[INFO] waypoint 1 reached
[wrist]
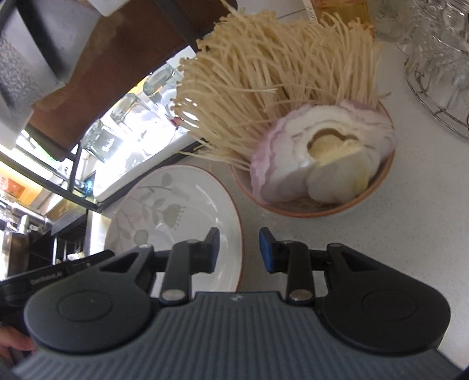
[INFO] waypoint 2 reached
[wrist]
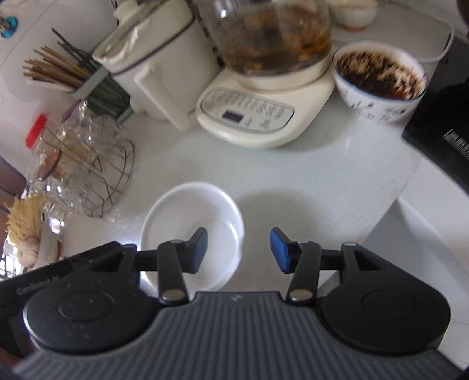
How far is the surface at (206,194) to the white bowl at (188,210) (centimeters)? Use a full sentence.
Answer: The white bowl at (188,210) lies at a distance from the surface at (206,194) of about 3.8 centimeters.
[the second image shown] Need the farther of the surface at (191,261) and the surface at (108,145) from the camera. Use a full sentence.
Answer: Of the surface at (191,261) and the surface at (108,145), the more remote from the camera is the surface at (108,145).
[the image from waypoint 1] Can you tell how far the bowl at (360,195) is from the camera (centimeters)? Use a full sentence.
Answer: The distance from the camera to the bowl at (360,195) is 10.9 centimeters.
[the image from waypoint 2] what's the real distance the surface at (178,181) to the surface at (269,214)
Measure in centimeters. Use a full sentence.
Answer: The real-world distance between the surface at (178,181) and the surface at (269,214) is approximately 13.9 centimeters.
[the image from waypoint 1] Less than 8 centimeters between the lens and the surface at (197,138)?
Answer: no
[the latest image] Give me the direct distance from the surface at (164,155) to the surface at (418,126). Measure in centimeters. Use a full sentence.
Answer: A string stretched from the surface at (164,155) to the surface at (418,126) would measure 36.8 centimeters.
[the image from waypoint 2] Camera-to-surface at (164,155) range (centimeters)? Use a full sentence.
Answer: The surface at (164,155) is at a depth of 33.1 centimeters.
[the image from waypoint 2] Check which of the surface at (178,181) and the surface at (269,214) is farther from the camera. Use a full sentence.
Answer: Of the surface at (178,181) and the surface at (269,214), the camera is farther from the surface at (178,181).
